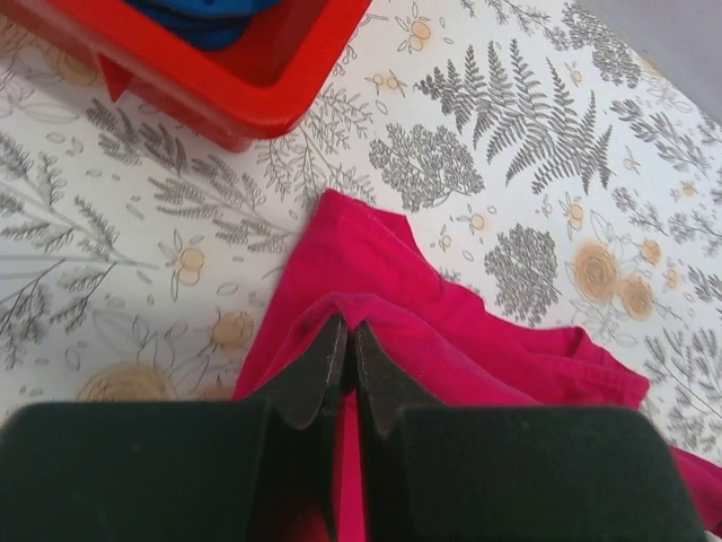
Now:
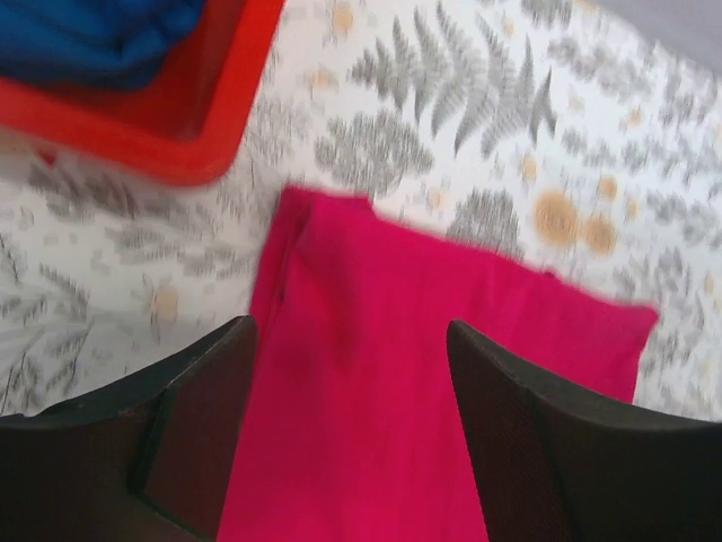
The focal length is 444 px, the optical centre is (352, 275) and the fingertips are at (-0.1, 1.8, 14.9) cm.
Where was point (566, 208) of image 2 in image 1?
[607, 262]
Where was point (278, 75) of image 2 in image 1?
[349, 67]
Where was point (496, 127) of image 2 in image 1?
[550, 168]
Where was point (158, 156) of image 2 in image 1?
[230, 95]
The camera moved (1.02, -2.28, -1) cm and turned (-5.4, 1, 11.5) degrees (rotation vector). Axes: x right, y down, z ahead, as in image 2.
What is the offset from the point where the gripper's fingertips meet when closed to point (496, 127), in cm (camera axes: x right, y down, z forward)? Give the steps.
Same point in image 1: (550, 168)
Lens distortion: small
With the camera's turn undone = (550, 168) rotated by (5.4, -1, -11.5) degrees = (517, 86)
Shift in y = 86 - 127 = -41 px
Pixels from centre = 86 - 275 = -189 px
Depth = (focal length * move down - pixels from centre * move ahead) / shift = (444 * (-2.28) - (-189) * (-1)) / (-41) = (-1012.32 - 189) / (-41) = -1201.32 / (-41) = 29.3 cm
Right of the camera = (x - centre x) * depth / focal length = (496 - 352) * 29.3 / 444 = 9.5 cm
Down from the camera = (y - centre y) * depth / focal length = (127 - 275) * 29.3 / 444 = -9.8 cm
From the fingertips = (right, down, depth) - fingertips = (9.5, -9.8, 29.3) - (-0.1, 1.8, 14.9) = (9.6, -11.6, 14.4) cm
Would the fingertips close on that exact spot? no
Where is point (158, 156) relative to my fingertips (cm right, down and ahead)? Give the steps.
Same point in image 1: (230, 95)
Lens distortion: small
With the camera's turn undone = (230, 95) rotated by (5.4, -1, -11.5) degrees = (177, 74)
Shift in y = 74 - 156 = -82 px
Pixels from centre = 74 - 275 = -201 px
Depth = (focal length * move down - pixels from centre * move ahead) / shift = (444 * (-2.28) - (-201) * (-1)) / (-82) = (-1012.32 - 201) / (-82) = -1213.32 / (-82) = 14.8 cm
Right of the camera = (x - centre x) * depth / focal length = (158 - 352) * 14.8 / 444 = -6.5 cm
Down from the camera = (y - centre y) * depth / focal length = (156 - 275) * 14.8 / 444 = -4.0 cm
From the fingertips = (right, down, depth) - fingertips = (-6.5, -4.0, 14.8) - (-0.1, 1.8, 14.9) = (-6.4, -5.8, -0.1) cm
Would the fingertips close on that exact spot? no
